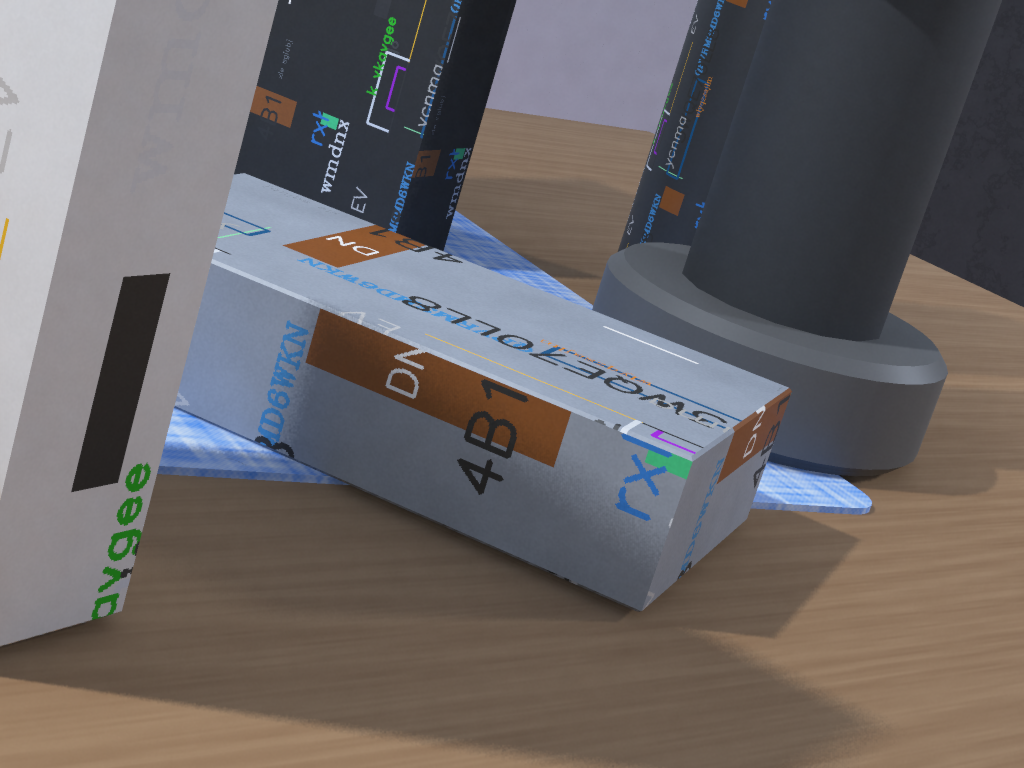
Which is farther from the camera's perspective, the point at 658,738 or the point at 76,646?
the point at 658,738

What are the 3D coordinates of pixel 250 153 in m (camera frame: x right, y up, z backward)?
(-0.088, 0.077, -0.664)

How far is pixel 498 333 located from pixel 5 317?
0.17 meters

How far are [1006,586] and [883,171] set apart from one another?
12.2 centimetres

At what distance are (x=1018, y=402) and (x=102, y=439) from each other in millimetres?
476

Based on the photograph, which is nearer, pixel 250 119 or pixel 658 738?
pixel 658 738

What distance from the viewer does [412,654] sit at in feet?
1.25

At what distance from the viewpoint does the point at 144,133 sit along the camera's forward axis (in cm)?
31.0

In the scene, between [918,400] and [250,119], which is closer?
[918,400]

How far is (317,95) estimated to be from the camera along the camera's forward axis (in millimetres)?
649

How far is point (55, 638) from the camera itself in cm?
34.6

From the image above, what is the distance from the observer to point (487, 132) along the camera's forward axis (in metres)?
0.94

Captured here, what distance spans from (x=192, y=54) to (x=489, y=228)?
440 mm

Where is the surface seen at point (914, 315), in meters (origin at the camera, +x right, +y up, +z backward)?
(0.169, 0.029, -0.829)

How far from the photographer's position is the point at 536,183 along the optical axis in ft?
2.82

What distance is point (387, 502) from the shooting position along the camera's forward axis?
45.3 centimetres

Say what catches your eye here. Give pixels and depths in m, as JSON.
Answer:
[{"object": "box", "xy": [474, 396], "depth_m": 0.434}]

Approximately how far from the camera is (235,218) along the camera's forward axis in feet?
1.62
